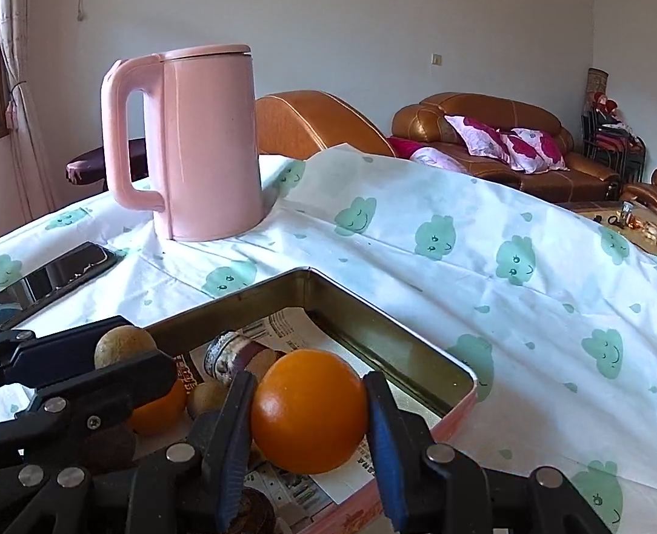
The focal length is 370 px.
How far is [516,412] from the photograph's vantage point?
0.662 ft

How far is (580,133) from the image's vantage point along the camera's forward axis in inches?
132.16

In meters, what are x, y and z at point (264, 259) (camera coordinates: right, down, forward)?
(-0.060, -0.007, 0.346)

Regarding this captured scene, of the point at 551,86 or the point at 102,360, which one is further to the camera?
the point at 551,86

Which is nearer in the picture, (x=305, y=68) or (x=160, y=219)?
(x=160, y=219)

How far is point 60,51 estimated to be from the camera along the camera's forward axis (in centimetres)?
147.0

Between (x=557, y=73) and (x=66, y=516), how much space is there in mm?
4340

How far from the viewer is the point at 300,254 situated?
34.4 cm

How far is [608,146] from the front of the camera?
285.1 cm

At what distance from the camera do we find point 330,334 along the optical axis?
0.265 metres

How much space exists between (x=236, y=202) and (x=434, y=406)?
296 millimetres

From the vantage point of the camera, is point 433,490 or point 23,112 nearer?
point 433,490

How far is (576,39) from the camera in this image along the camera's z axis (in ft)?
9.412

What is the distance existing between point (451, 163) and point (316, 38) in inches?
55.63

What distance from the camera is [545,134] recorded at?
2.611 meters

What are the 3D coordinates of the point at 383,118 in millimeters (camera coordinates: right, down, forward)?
(415, -1090, 2565)

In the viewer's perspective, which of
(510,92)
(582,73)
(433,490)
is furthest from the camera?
(582,73)

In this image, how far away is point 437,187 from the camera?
41.7 cm

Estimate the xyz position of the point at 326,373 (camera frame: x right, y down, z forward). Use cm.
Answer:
(0.0, 3.0, 10.4)

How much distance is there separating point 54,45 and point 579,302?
8.282ft

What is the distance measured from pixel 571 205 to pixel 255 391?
281.3cm

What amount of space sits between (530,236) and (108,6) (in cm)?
238.8

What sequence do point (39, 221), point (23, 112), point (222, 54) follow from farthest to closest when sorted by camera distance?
point (23, 112)
point (39, 221)
point (222, 54)
